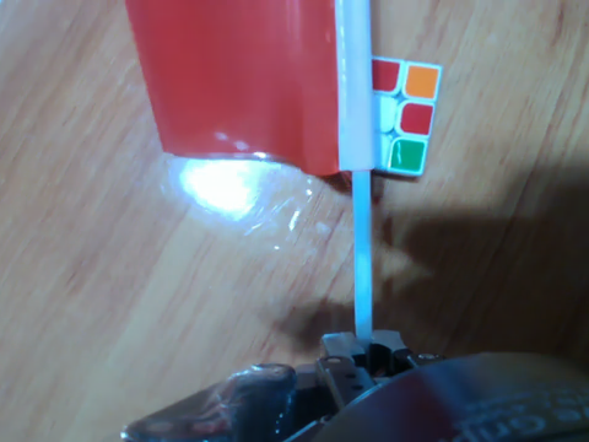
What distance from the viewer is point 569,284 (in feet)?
1.122

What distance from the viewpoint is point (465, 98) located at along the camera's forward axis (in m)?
0.336

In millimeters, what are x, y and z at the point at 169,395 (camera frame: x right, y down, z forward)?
(-79, 111, 349)

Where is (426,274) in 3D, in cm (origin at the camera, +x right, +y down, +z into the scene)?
(8.0, 3.2, 34.3)

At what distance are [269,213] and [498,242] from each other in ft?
0.455

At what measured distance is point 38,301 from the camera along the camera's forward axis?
34.7 centimetres

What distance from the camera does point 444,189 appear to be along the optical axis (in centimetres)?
34.0

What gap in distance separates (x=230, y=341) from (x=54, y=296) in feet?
0.379

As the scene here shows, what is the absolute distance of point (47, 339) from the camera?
1.144 ft

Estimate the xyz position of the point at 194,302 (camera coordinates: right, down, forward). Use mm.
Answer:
(-63, 51, 346)

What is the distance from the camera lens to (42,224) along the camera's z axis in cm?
34.4

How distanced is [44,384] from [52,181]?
131mm

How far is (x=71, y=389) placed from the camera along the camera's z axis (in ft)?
1.149

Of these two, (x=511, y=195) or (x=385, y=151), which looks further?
(x=511, y=195)

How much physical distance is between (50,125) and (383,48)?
209mm

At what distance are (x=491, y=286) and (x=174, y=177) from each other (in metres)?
0.204

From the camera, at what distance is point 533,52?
334 millimetres

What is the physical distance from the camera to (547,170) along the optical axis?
0.338 metres

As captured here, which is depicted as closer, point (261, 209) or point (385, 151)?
point (385, 151)

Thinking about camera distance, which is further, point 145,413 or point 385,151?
point 145,413

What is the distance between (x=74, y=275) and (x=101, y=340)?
0.045m
